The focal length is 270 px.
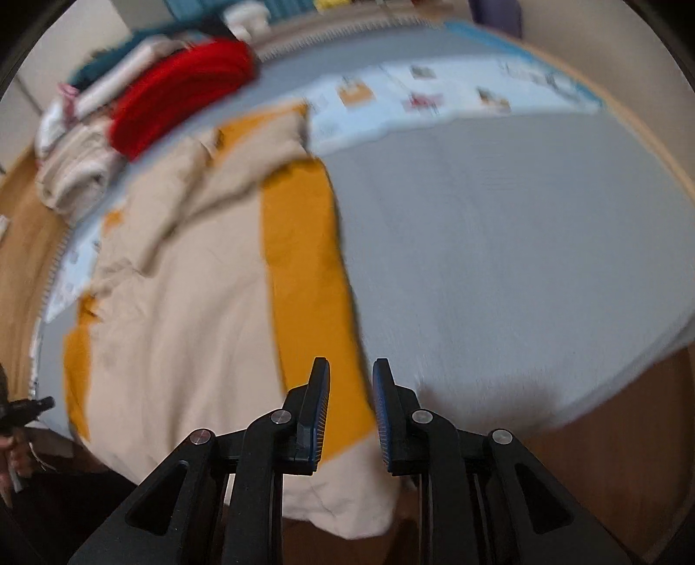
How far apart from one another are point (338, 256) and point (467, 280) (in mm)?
118

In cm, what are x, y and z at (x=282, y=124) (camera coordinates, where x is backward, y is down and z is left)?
(-35.5, -26.9, 10.2)

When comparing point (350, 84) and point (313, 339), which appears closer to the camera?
point (313, 339)

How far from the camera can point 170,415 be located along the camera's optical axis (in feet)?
0.712

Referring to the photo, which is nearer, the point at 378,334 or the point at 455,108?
the point at 378,334

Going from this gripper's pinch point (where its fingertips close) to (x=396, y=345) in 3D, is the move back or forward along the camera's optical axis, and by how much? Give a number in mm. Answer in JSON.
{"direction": "forward", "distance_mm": 82}

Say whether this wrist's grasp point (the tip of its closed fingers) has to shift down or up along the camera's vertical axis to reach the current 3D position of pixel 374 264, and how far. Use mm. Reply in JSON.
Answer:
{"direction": "up", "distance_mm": 64}

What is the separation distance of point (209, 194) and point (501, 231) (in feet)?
1.214

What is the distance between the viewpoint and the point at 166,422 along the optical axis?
8.46 inches

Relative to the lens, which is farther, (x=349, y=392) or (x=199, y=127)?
(x=199, y=127)

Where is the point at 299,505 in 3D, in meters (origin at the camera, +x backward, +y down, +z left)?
(-0.177, 0.183, 0.041)

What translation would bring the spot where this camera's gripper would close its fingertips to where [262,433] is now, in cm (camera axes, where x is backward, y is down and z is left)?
(6.1, 0.4, 2.6)

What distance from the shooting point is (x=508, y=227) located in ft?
0.738

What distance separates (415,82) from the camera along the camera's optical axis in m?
0.390

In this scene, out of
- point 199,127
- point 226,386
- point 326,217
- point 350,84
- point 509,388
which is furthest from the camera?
point 199,127

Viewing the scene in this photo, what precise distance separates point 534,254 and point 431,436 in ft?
0.726

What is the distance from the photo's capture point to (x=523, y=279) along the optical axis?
0.202m

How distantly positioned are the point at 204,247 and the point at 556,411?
0.415 m

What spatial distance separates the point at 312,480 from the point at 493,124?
0.481m

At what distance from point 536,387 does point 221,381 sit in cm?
27.5

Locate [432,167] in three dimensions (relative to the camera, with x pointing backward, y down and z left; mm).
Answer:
(-281, -149, -101)

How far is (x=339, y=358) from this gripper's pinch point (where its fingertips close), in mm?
72

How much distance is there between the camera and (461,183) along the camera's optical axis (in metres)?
0.261

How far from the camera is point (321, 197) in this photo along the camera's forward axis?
0.283 m

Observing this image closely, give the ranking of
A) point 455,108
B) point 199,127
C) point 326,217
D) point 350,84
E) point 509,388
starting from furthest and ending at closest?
1. point 199,127
2. point 350,84
3. point 455,108
4. point 326,217
5. point 509,388

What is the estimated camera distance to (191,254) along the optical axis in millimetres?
308

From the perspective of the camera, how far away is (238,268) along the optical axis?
27.3 cm
